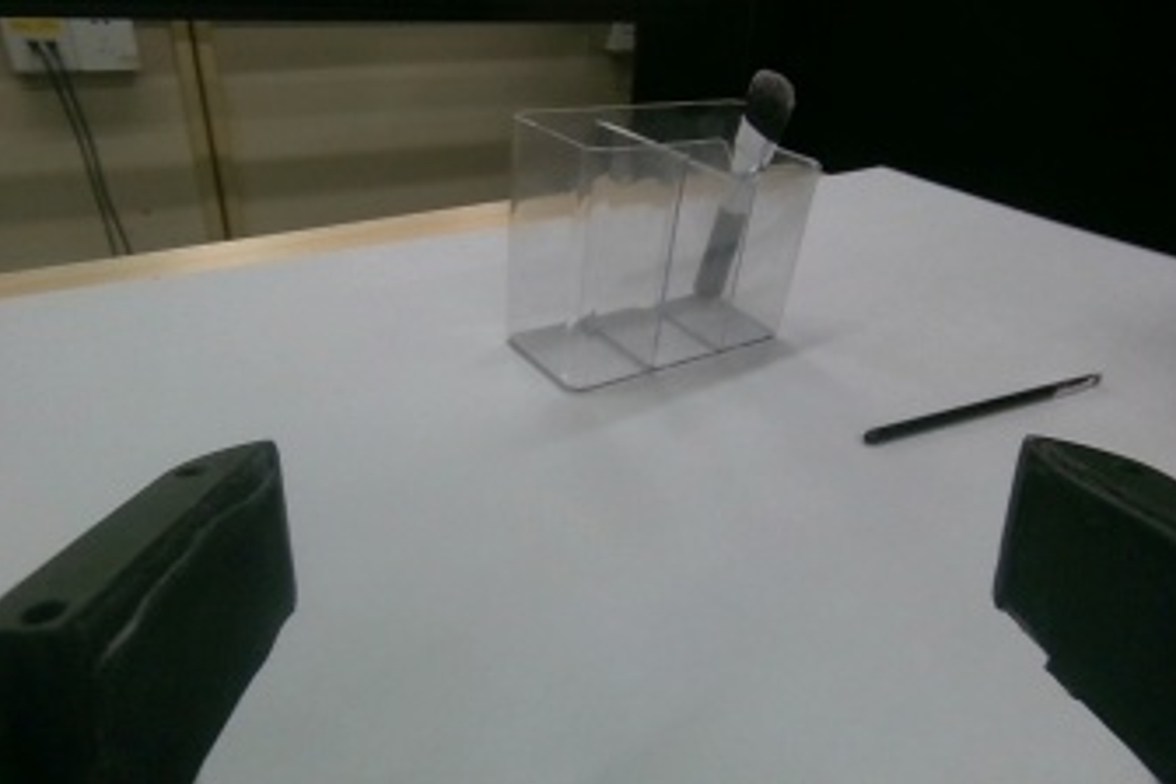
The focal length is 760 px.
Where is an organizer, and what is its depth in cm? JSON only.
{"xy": [642, 292], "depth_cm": 30.7}
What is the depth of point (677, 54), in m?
1.385
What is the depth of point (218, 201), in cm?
138.9
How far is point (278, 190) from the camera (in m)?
1.455
